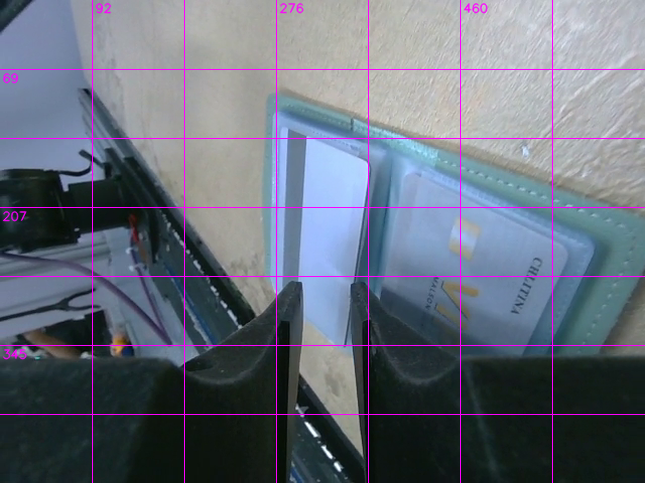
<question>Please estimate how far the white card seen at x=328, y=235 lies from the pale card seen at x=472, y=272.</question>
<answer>0.063 m</answer>
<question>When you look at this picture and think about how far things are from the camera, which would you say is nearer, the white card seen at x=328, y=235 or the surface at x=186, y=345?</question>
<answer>The white card seen at x=328, y=235</answer>
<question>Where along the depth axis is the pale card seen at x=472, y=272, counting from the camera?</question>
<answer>0.117 m</answer>
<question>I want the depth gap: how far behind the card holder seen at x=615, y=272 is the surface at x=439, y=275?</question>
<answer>0.036 m</answer>
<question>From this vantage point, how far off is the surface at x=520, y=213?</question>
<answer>0.103 m</answer>
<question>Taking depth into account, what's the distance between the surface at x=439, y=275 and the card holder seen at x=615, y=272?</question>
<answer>0.047 m</answer>
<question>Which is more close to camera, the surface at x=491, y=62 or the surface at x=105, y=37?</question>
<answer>The surface at x=491, y=62</answer>
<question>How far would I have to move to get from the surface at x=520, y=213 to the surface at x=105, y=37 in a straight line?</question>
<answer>0.508 m</answer>
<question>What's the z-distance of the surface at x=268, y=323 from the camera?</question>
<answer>0.099 m</answer>
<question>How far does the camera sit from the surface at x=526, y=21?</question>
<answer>0.095 m</answer>
